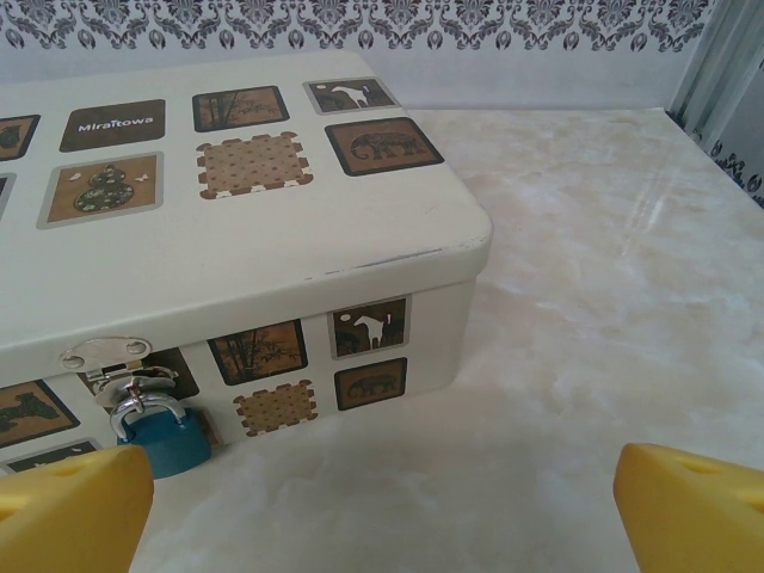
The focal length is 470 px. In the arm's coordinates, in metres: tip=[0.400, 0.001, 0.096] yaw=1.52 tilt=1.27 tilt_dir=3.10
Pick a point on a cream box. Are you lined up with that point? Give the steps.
Cream box: at (239, 238)
Spot straight below the gripper: below the picture
Error right in the picture: about -0.044 m
Error up in the picture: about 0.073 m
Picture right, in the arm's axes = (cos(yaw), sin(yaw)) = (cos(1.52), sin(1.52)) = (0.051, 0.999)
Picture up, in the arm's axes = (-sin(yaw), cos(yaw)) = (-0.999, 0.051)
Move = error right * picture right + error up * picture up = -0.044 * (0.051, 0.999) + 0.073 * (-0.999, 0.051) = (-0.075, -0.040) m
Goal = tip + move = (0.400, 0.001) + (-0.075, -0.040) = (0.325, -0.039) m
Length of the move = sqrt((-0.075)^2 + (-0.040)^2) = 0.085 m
Lined up (within 0.02 m)? 0.085 >= 0.02, so no
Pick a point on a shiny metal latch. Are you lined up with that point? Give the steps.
Shiny metal latch: at (104, 356)
Spot straight below the gripper: below the picture
Error right in the picture: about -0.077 m
Error up in the picture: about 0.038 m
Picture right, in the arm's axes = (cos(yaw), sin(yaw)) = (cos(1.52), sin(1.52)) = (0.051, 0.999)
Picture up, in the arm's axes = (-sin(yaw), cos(yaw)) = (-0.999, 0.051)
Move = error right * picture right + error up * picture up = -0.077 * (0.051, 0.999) + 0.038 * (-0.999, 0.051) = (-0.042, -0.075) m
Goal = tip + move = (0.400, 0.001) + (-0.042, -0.075) = (0.358, -0.074) m
Length of the move = sqrt((-0.042)^2 + (-0.075)^2) = 0.086 m
Lined up (within 0.02 m)? 0.086 >= 0.02, so no
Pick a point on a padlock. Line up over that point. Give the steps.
Padlock: at (155, 437)
Spot straight below the gripper: below the picture
Error right in the picture: about -0.075 m
Error up in the picture: about 0.035 m
Picture right, in the arm's axes = (cos(yaw), sin(yaw)) = (cos(1.52), sin(1.52)) = (0.051, 0.999)
Picture up, in the arm's axes = (-sin(yaw), cos(yaw)) = (-0.999, 0.051)
Move = error right * picture right + error up * picture up = -0.075 * (0.051, 0.999) + 0.035 * (-0.999, 0.051) = (-0.039, -0.073) m
Goal = tip + move = (0.400, 0.001) + (-0.039, -0.073) = (0.361, -0.072) m
Length of the move = sqrt((-0.039)^2 + (-0.073)^2) = 0.083 m
Lined up to begin with (within 0.02 m)? 0.083 >= 0.02, so no
